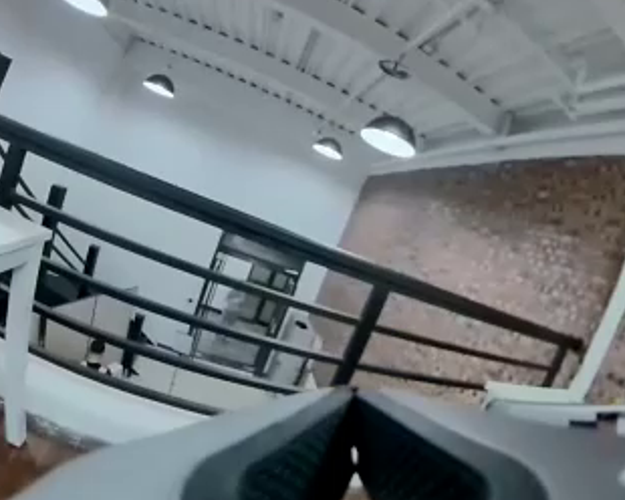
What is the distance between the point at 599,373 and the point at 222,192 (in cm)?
591.5

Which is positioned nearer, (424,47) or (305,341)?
(424,47)

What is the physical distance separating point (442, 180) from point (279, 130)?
3.40m

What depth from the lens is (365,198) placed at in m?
6.14

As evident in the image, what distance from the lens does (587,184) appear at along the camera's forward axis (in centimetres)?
180.1

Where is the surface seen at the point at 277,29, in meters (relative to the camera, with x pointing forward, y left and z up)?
(3.162, 0.472, 2.652)

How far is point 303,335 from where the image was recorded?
6067mm

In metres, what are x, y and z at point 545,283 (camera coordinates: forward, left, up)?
(1.968, -1.796, -0.276)

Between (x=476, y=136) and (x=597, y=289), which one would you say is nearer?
(x=597, y=289)

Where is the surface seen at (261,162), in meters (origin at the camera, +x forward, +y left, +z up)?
(5.784, 1.018, 1.711)

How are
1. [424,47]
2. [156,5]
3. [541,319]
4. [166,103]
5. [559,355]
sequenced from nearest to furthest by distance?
[559,355]
[541,319]
[424,47]
[156,5]
[166,103]

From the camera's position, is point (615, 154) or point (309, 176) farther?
point (309, 176)

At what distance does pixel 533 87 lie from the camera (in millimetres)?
2224

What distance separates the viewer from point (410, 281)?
110.7 centimetres

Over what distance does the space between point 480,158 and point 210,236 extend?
15.596ft

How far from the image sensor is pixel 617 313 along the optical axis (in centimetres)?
126.7

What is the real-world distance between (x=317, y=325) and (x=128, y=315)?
346.7 cm

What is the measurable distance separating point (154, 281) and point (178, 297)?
0.56 meters

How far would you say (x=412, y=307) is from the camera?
3498mm

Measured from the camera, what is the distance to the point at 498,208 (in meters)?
2.69

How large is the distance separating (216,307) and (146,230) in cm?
205.6

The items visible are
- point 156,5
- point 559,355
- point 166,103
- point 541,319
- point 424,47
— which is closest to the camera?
point 559,355

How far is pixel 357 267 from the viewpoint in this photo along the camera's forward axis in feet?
3.43
